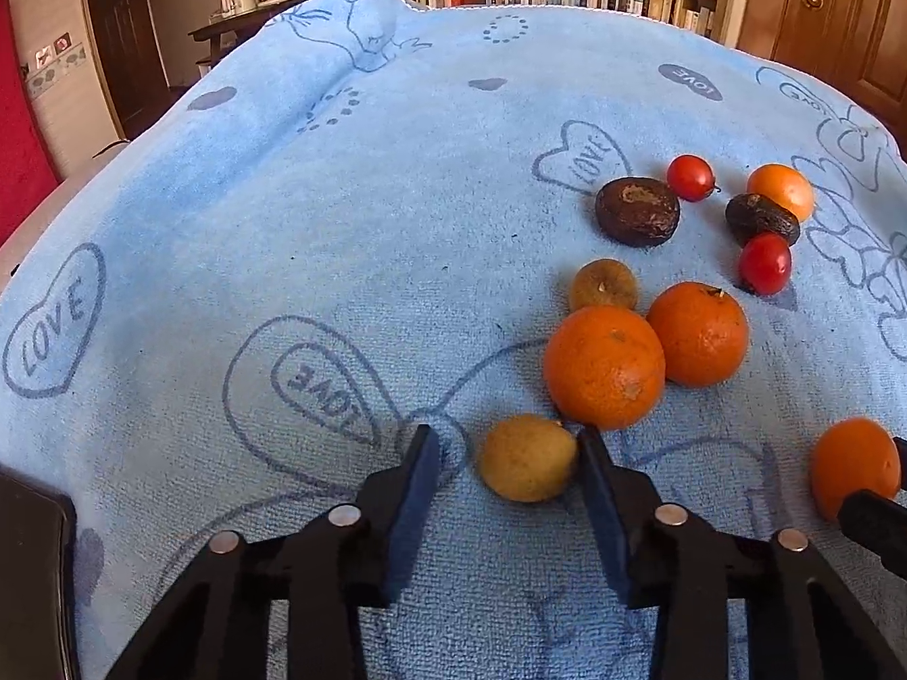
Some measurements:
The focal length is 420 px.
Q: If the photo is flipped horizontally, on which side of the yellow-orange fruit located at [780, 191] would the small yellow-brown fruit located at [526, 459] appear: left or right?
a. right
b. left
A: a
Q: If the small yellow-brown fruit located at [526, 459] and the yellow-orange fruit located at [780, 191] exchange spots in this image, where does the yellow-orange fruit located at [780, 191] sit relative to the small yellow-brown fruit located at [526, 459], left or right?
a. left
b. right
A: a
